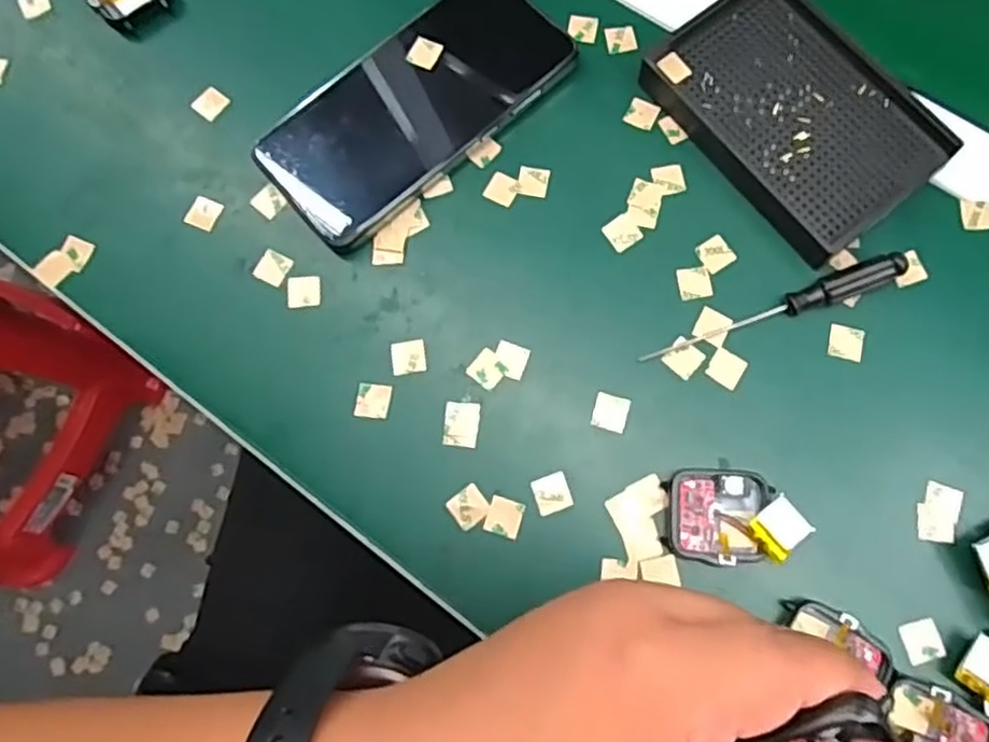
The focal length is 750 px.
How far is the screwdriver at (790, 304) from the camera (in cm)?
35.4
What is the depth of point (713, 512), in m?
0.32
